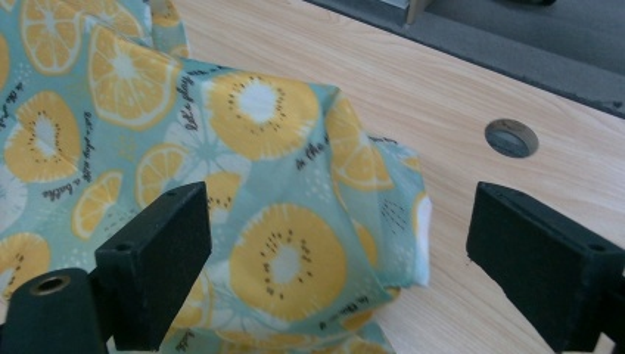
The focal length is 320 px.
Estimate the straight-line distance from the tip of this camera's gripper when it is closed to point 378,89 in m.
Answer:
0.27

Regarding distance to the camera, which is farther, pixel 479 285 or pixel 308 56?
pixel 308 56

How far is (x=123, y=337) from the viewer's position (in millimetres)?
63

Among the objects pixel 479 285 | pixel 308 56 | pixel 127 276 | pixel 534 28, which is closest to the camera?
pixel 127 276

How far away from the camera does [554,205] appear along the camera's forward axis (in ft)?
0.89

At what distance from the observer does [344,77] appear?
1.202 ft

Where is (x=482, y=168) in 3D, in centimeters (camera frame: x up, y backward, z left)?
(0.7, -29.3, -15.7)

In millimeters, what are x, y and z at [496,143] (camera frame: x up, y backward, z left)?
(32, -312, -180)

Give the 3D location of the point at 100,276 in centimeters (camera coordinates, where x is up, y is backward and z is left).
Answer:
(-1.9, -6.0, 4.0)

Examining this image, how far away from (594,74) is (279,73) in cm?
135.7

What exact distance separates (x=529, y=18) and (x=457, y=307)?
62.88 inches

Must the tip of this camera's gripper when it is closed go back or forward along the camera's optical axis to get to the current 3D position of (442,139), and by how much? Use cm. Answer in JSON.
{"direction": "forward", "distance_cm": 20.1}

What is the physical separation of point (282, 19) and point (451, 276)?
37.5cm

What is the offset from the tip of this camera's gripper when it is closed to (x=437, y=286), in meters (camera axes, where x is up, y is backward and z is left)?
(-0.076, -0.127, -0.085)

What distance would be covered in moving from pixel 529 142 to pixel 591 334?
0.994 ft

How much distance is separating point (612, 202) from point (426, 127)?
0.542ft

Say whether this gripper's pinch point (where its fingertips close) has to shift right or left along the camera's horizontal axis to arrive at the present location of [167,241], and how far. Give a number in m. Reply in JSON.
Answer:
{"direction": "left", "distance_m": 0.041}

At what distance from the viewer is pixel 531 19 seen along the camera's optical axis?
53.17 inches

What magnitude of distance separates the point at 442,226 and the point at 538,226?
0.673 feet

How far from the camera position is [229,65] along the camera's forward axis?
1.267ft

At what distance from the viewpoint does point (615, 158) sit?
294mm

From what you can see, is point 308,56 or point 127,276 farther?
point 308,56

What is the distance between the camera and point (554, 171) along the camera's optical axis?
0.949ft

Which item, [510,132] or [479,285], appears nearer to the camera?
[479,285]

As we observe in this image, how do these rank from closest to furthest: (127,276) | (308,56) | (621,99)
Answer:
(127,276)
(308,56)
(621,99)

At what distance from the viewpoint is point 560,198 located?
10.82 inches

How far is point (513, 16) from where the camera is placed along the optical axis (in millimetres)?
1369
